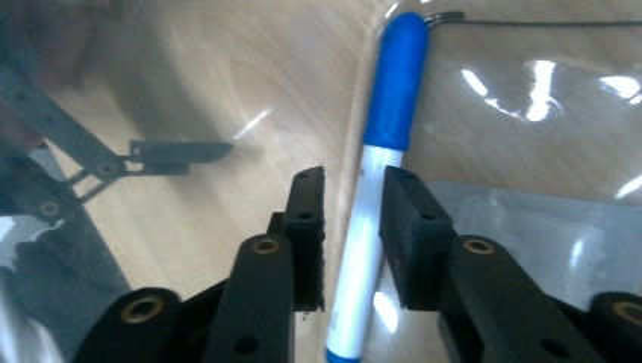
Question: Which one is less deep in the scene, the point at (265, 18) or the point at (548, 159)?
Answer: the point at (548, 159)

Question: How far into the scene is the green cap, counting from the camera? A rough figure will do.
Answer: There isn't a green cap in this view.

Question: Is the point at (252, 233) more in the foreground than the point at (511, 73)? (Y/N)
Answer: N

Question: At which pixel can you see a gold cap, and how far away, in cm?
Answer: This photo doesn't show any gold cap.

